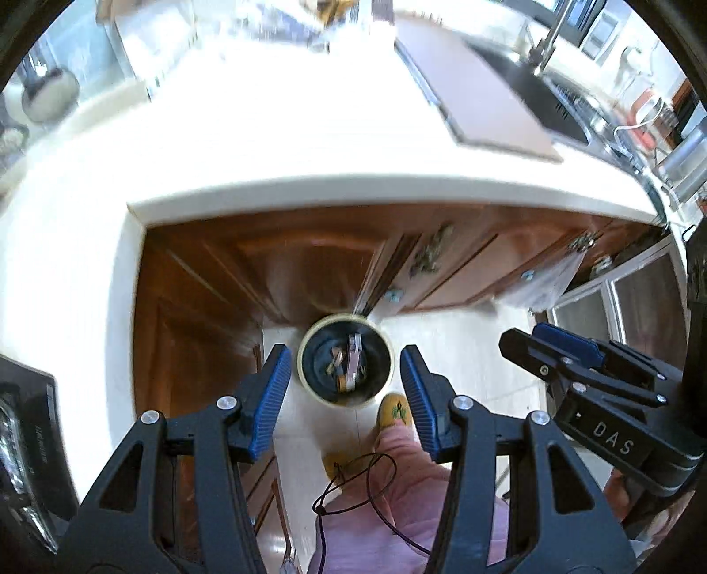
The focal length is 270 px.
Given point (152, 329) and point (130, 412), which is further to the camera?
point (152, 329)

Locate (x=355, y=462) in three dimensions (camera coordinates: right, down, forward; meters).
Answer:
(0.033, 0.613, 0.784)

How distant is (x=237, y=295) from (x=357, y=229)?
31.2cm

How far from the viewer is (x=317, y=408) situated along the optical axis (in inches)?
34.28

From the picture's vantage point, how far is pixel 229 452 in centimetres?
6.2

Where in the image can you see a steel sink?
(561, 106)

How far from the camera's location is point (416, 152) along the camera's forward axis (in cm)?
21.8

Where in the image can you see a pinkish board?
(482,97)

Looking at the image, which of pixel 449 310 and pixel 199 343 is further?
pixel 449 310

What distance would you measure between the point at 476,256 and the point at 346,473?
78.0 cm

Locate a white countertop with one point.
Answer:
(309, 146)

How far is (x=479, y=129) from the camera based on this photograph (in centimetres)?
23.2

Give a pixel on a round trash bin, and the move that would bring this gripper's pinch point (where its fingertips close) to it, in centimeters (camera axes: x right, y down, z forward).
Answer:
[309,389], offset (-9.6, 24.8, 55.5)

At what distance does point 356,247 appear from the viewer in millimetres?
326

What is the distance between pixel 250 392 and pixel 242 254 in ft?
0.857

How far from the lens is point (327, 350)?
839 mm

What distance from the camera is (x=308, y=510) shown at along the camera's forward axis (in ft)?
2.417

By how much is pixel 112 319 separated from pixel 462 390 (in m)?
1.044

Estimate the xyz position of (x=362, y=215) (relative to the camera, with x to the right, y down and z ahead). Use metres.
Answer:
(0.015, -0.064, 0.252)

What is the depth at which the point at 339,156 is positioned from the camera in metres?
0.210

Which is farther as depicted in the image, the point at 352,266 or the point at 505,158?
the point at 352,266
